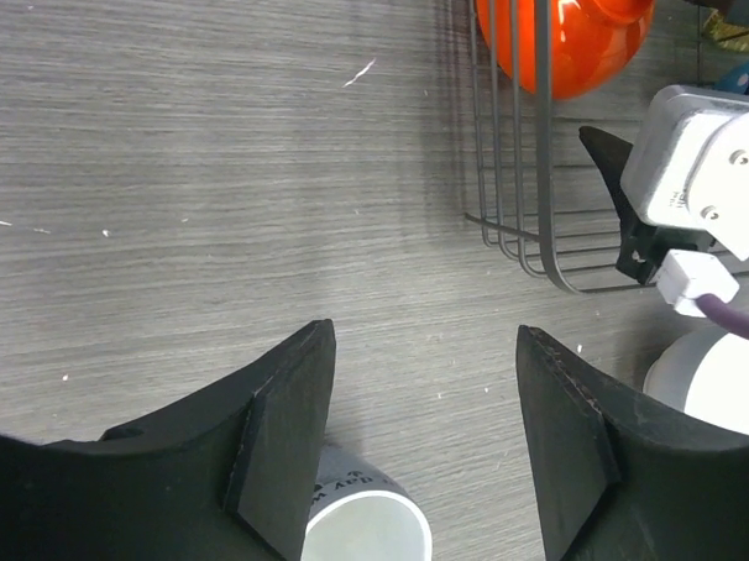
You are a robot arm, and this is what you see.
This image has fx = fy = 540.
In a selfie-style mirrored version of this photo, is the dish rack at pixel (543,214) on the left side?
yes
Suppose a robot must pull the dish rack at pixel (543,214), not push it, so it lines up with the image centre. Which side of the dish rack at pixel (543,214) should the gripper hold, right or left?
left
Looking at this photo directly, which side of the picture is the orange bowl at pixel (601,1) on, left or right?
right
